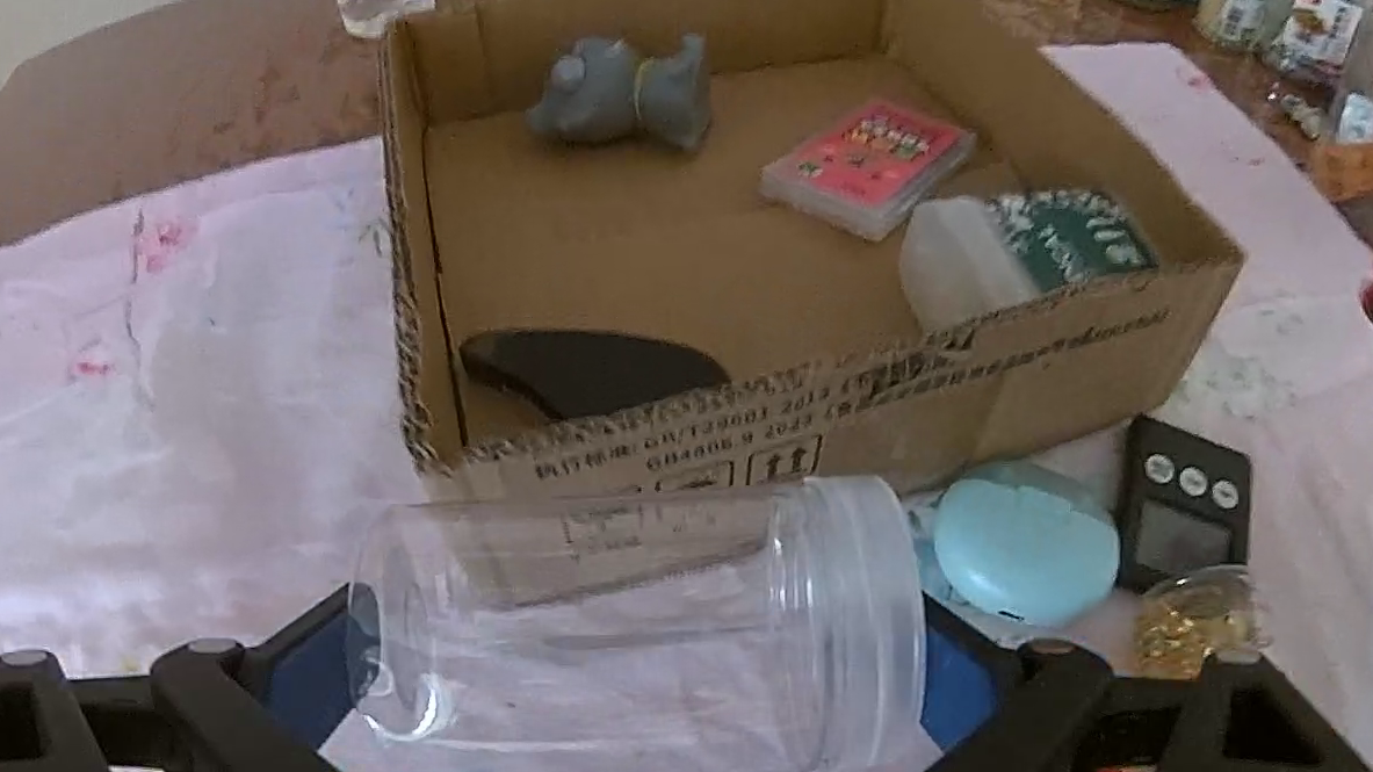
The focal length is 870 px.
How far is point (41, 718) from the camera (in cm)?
7.1
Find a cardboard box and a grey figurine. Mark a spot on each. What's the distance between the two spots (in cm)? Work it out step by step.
Cardboard box: at (641, 238), depth ≈ 32.1 cm
Grey figurine: at (601, 92), depth ≈ 33.4 cm
Gap across the image ≈ 6.5 cm
Depth gap = 33.4 - 32.1 = 1.3 cm
Total distance = √(gap across the image² + depth gap²) = √(6.5² + 1.3²) = 6.6 cm
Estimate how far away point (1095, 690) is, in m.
0.08
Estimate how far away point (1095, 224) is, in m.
0.26
